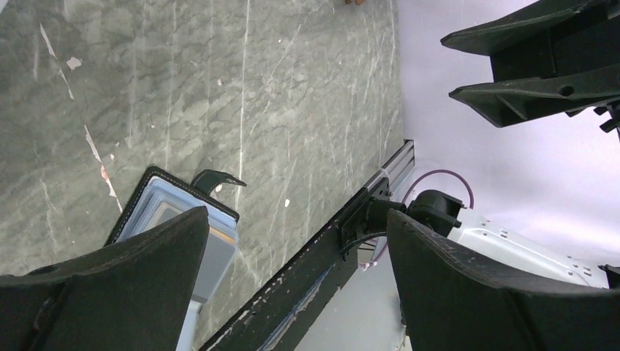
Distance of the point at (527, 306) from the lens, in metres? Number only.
0.053
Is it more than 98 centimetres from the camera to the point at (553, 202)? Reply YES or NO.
NO
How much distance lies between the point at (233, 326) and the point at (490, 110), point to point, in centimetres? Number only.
32.5
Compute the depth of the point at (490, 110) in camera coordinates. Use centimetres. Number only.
27.8
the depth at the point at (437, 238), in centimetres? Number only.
10.4
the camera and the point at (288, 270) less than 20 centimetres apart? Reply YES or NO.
NO
